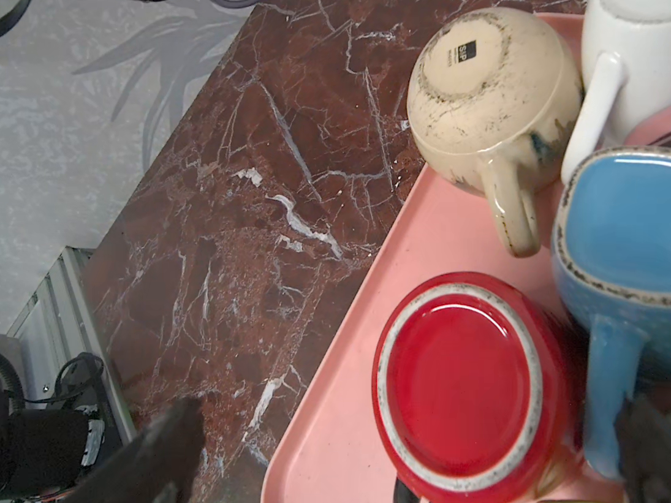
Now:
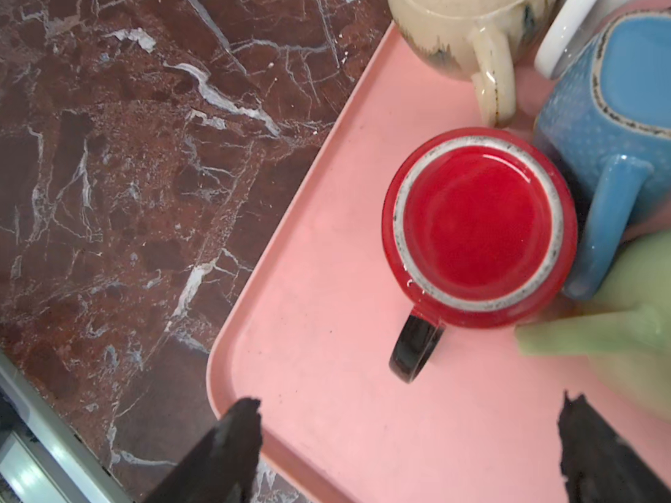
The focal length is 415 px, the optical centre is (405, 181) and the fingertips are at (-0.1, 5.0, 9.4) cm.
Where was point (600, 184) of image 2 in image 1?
[590, 348]
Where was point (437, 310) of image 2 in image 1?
[415, 481]
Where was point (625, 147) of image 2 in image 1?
[604, 308]
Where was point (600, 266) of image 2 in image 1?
[611, 447]
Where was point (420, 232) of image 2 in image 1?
[400, 390]
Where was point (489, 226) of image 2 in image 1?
[471, 390]
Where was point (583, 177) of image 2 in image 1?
[586, 331]
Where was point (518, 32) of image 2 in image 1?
[531, 158]
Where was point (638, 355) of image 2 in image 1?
out of view
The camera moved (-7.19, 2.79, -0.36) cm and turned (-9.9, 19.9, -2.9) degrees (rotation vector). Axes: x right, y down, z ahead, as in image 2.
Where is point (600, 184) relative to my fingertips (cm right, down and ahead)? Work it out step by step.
Same point in image 1: (590, 348)
Lens distortion: small
With the camera's turn undone = (590, 348) rotated by (9.9, -19.9, 2.9) degrees = (424, 264)
Shift in x = 424 − 600 = -176 px
Pixels from centre = 424 − 405 = 19 px
Depth = (focal length × move right − pixels from centre × move ahead) ÷ shift = (415 × (-7.19) − 19 × (-0.36)) ÷ (-176) = (-2983.85 − (-6.84)) ÷ (-176) = -2977.01 ÷ (-176) = 16.9 cm
Right of the camera = (x − centre x) × depth ÷ focal length = (600 − 405) × 16.9 ÷ 415 = 7.9 cm
Down from the camera = (y − centre y) × depth ÷ focal length = (184 − 181) × 16.9 ÷ 415 = 0.1 cm
Offset = (right, down, depth) − fingertips = (7.9, 0.1, 16.9) − (-0.1, 5.0, 9.4) = (8.0, -4.9, 7.5) cm
Between the fingers? no
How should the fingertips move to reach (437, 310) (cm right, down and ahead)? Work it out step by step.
Same point in image 1: (415, 481)
Lens distortion: small
With the camera's turn undone = (415, 481) rotated by (9.9, -19.9, 2.9) degrees = (259, 392)
Shift in x = 259 − 437 = -178 px
Pixels from centre = 259 − 405 = -146 px
Depth = (focal length × move right − pixels from centre × move ahead) ÷ shift = (415 × (-7.19) − (-146) × (-0.36)) ÷ (-178) = (-2983.85 − 52.56) ÷ (-178) = -3036.41 ÷ (-178) = 17.1 cm
Right of the camera ≈ 1.3 cm
Down from the camera ≈ 5.0 cm
Offset = (right, down, depth) − fingertips = (1.3, 5.0, 17.1) − (-0.1, 5.0, 9.4) = (1.4, 0.0, 7.7) cm
Between the fingers? no
